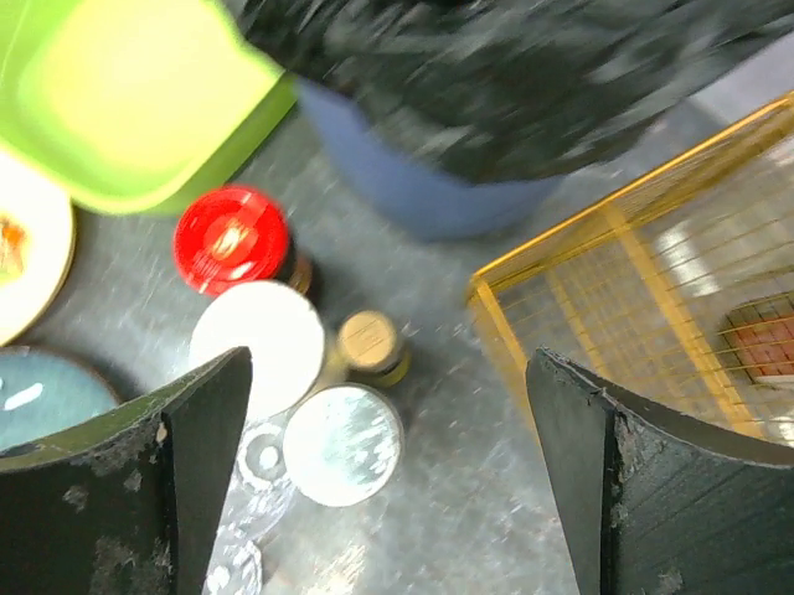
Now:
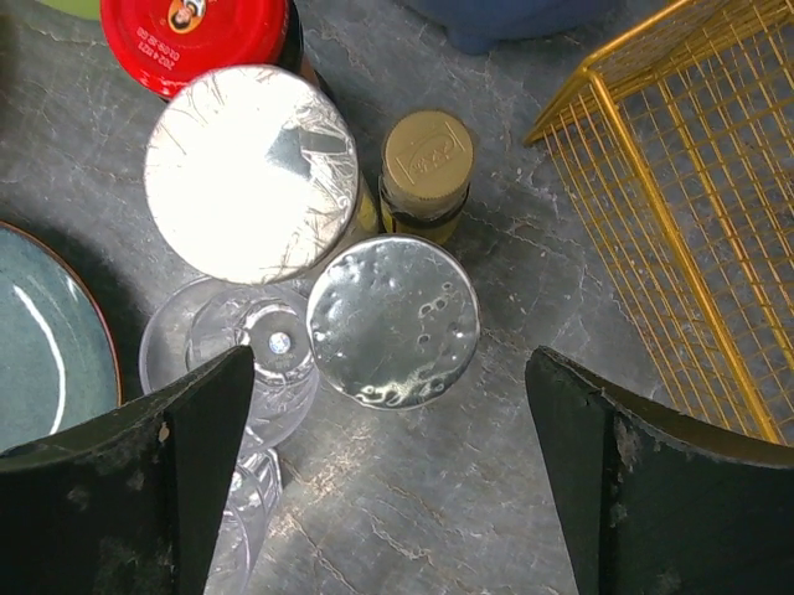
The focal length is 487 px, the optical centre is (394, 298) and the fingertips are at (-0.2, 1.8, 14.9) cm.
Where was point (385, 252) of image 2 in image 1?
[338, 397]
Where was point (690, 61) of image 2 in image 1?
[572, 255]
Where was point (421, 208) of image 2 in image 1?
[366, 368]
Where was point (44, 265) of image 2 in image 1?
[93, 388]
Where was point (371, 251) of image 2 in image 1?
[330, 396]
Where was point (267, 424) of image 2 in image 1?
[253, 522]
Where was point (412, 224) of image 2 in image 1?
[365, 375]
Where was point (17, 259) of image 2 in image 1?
[73, 383]
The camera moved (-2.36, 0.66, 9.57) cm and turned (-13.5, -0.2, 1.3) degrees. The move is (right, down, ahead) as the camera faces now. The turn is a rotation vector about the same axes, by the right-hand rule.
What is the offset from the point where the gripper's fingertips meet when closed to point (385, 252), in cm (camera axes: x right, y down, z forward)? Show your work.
Match in image 1: (338, 397)
Lens distortion: small
With the camera's turn undone = (338, 397) rotated by (13.5, 0.2, -1.3) degrees = (342, 282)
Shift in x = 342 - 385 = -43 px
Pixels from centre = 342 - 394 = -52 px
Depth = (focal length * move right - pixels from centre * move ahead) / shift = (487 * (-2.36) - (-52) * 9.57) / (-43) = (-1149.32 - (-497.64)) / (-43) = -651.68 / (-43) = 15.2 cm
Right of the camera = (x - centre x) * depth / focal length = (385 - 394) * 15.2 / 487 = -0.3 cm
Down from the camera = (y - centre y) * depth / focal length = (252 - 298) * 15.2 / 487 = -1.4 cm
Offset = (right, down, depth) - fingertips = (-0.3, -1.4, 15.2) - (-0.2, 1.8, 14.9) = (-0.1, -3.2, 0.3) cm
Is that point where the fingertips would close? no
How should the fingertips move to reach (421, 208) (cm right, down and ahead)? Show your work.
Match in image 1: (366, 368)
Lens distortion: small
With the camera's turn undone = (366, 368) rotated by (13.5, 0.2, -1.3) degrees = (368, 253)
Shift in x = 368 - 421 = -53 px
Pixels from centre = 368 - 394 = -26 px
Depth = (focal length * move right - pixels from centre * move ahead) / shift = (487 * (-2.36) - (-26) * 9.57) / (-53) = (-1149.32 - (-248.82)) / (-53) = -900.5 / (-53) = 17.0 cm
Right of the camera = (x - centre x) * depth / focal length = (421 - 394) * 17.0 / 487 = 0.9 cm
Down from the camera = (y - centre y) * depth / focal length = (208 - 298) * 17.0 / 487 = -3.1 cm
Offset = (right, down, depth) - fingertips = (0.9, -3.1, 17.0) - (-0.2, 1.8, 14.9) = (1.1, -4.9, 2.1) cm
Is that point where the fingertips would close? no
